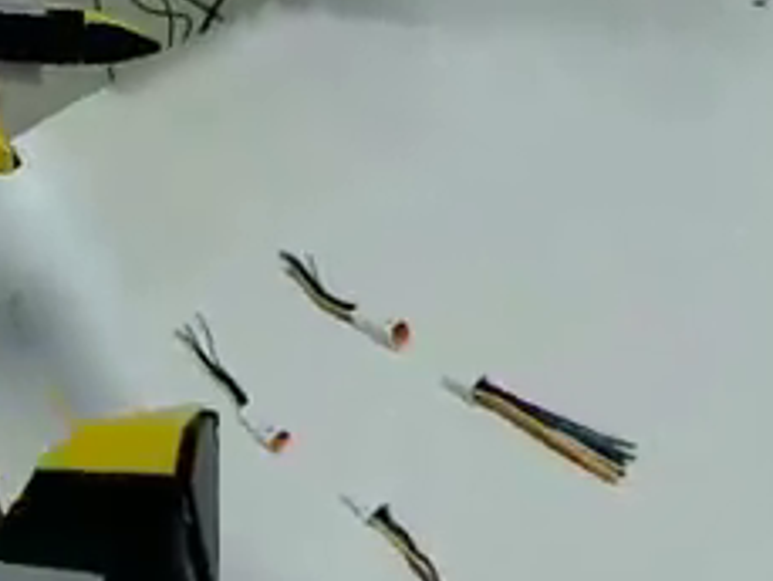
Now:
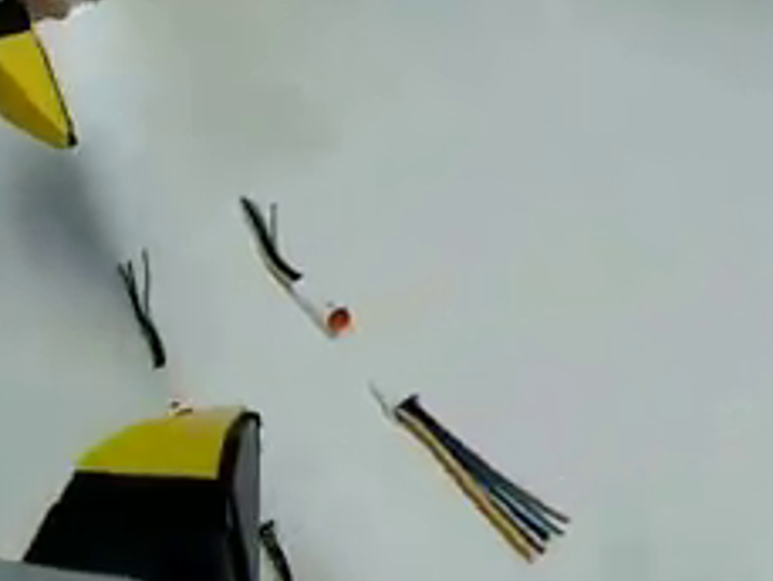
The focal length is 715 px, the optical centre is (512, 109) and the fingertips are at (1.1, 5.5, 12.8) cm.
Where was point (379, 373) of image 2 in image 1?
[450, 370]
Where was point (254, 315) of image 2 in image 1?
[318, 346]
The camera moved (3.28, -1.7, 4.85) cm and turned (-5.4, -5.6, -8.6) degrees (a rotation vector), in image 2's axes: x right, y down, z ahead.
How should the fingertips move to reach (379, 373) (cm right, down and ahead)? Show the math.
Same point in image 1: (450, 370)
Lens distortion: large, but it mostly cancels out here
Without the rotation = (450, 370) rotated by (5.4, 5.6, 8.6) degrees = (489, 288)
Disparity in x = 489 - 379 = 110 px
Pixels from centre = 489 - 512 = -23 px
Depth = (focal length × move right - pixels from centre × move ahead) / disparity = (715 × 3.28 - (-23) × 4.85) / 110 = (2345.2 - (-111.55)) / 110 = 2456.75 / 110 = 22.3 cm
Right of the camera ≈ -4.4 cm
Down from the camera ≈ 8.8 cm
From the fingertips = (right, down, depth) - fingertips = (-4.4, 8.8, 22.3) - (1.1, 5.5, 12.8) = (-5.5, 3.3, 9.5) cm
Between the fingers? no
